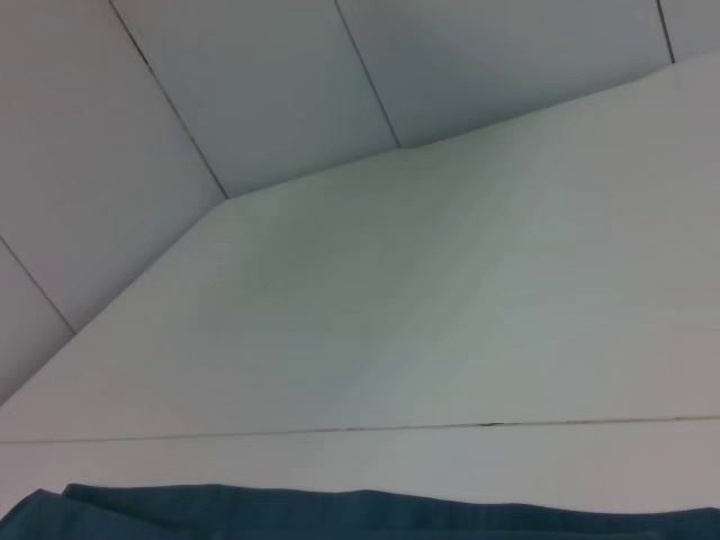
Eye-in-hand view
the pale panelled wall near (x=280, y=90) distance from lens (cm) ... 109.5
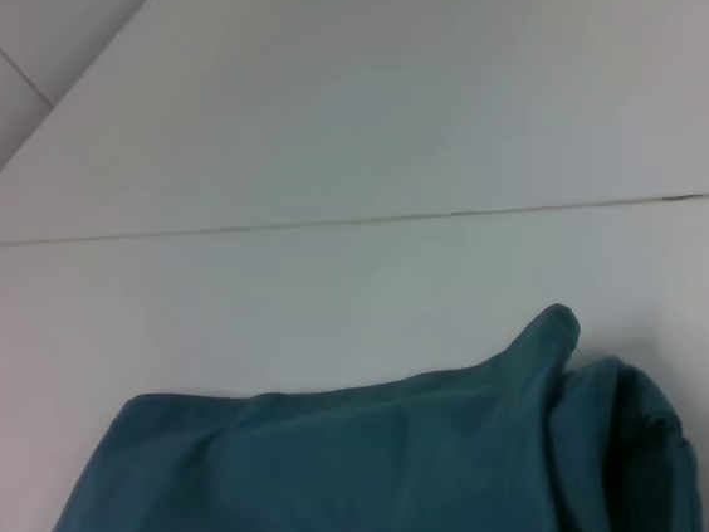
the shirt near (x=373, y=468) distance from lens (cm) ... 31.6
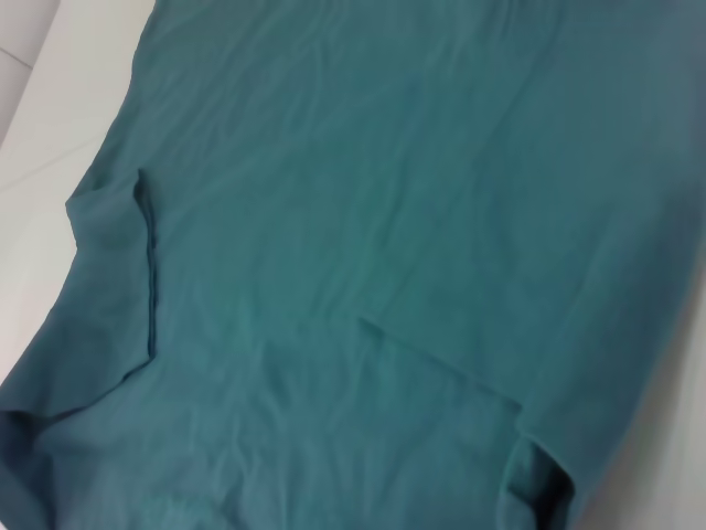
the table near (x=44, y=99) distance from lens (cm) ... 82.9
